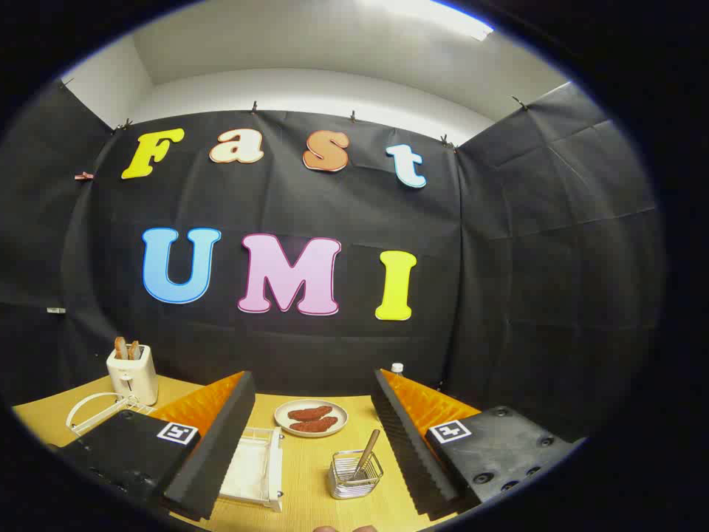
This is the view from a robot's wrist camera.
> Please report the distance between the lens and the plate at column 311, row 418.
Approx. 517 millimetres
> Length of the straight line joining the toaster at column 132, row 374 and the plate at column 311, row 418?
Approx. 499 millimetres
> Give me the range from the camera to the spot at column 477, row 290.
Approx. 953 millimetres
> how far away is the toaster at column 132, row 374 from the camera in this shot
Approx. 344 millimetres
